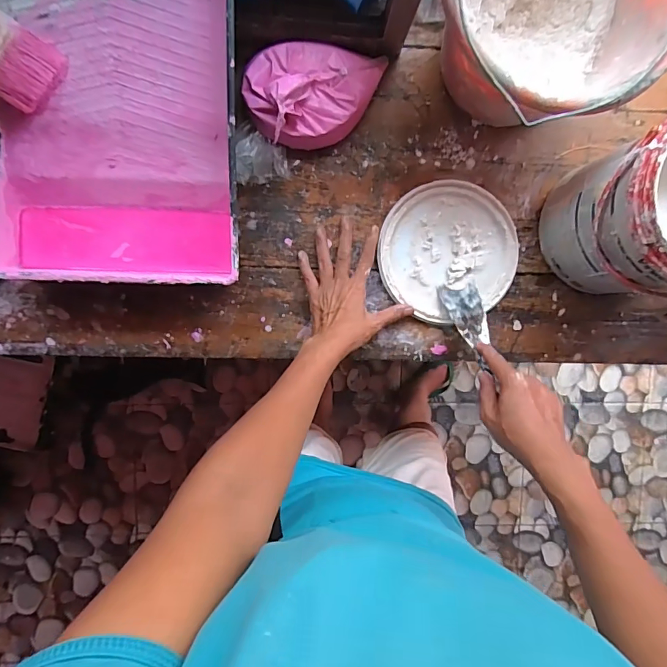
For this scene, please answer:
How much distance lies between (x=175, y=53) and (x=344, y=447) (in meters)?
1.089

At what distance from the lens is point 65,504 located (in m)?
1.295

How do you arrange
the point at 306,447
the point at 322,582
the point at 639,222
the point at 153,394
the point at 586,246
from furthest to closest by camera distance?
the point at 153,394 → the point at 306,447 → the point at 586,246 → the point at 639,222 → the point at 322,582

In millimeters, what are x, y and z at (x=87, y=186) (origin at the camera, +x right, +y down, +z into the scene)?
(-285, -169, 495)

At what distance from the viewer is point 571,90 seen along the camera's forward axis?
1.655 feet

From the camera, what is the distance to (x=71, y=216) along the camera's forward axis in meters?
0.510

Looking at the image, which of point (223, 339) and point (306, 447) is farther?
point (306, 447)

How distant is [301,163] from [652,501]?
157.5 cm

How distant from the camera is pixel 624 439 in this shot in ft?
4.543

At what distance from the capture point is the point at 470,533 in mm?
1363

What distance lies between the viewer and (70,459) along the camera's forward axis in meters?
1.271

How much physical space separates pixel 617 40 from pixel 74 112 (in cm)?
60.4

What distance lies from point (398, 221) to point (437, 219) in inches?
2.09

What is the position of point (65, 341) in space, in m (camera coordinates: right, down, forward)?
(-0.339, 0.010, 0.543)

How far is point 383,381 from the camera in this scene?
1310 millimetres

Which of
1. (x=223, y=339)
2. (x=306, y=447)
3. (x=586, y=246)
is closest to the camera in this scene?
(x=586, y=246)

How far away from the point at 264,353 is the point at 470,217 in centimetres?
32.0

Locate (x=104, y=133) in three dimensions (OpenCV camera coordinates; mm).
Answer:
(-257, -224, 481)

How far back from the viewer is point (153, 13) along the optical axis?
0.456 metres

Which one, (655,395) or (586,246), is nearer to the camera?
(586,246)

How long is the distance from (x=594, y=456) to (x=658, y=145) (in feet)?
4.156

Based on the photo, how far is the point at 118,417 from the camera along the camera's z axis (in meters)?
1.271
